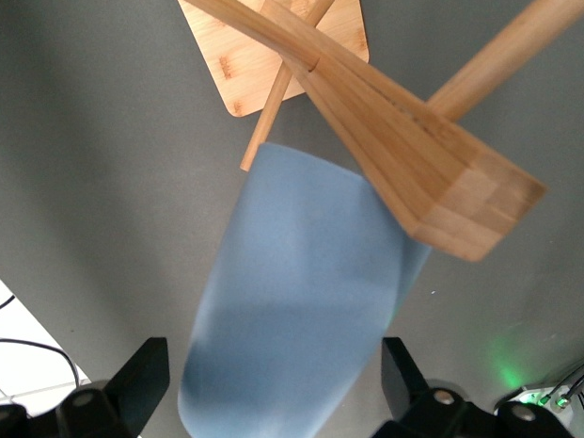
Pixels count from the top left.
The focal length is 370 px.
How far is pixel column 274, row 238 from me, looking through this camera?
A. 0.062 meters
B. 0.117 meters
B

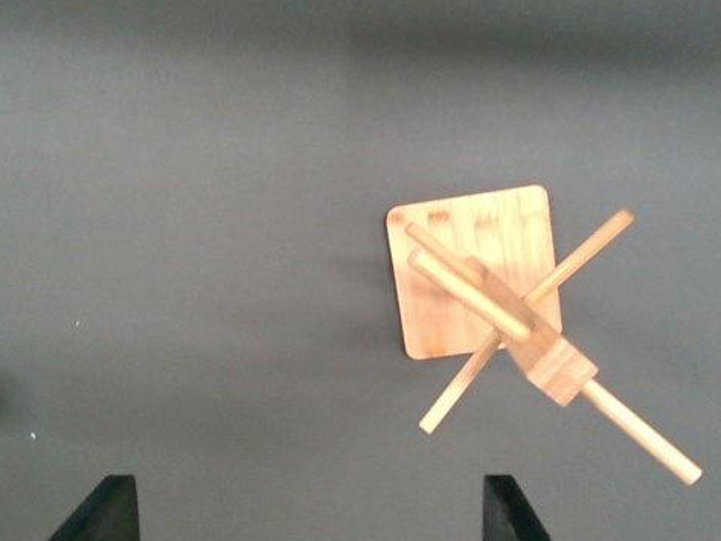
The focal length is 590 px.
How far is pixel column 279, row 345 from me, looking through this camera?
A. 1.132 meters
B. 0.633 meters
B

